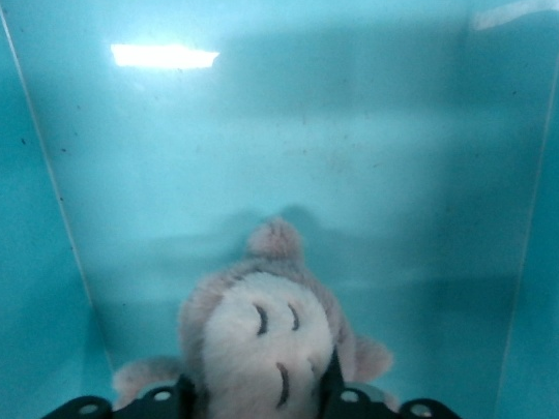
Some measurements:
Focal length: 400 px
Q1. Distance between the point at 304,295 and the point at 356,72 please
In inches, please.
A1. 4 inches

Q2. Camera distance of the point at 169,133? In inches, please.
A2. 7 inches

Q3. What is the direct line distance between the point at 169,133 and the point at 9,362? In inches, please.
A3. 4 inches

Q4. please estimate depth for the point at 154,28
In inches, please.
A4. 6 inches

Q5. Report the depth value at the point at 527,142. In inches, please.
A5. 7 inches

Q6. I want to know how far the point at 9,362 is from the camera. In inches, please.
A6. 6 inches

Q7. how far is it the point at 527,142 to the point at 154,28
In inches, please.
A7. 6 inches

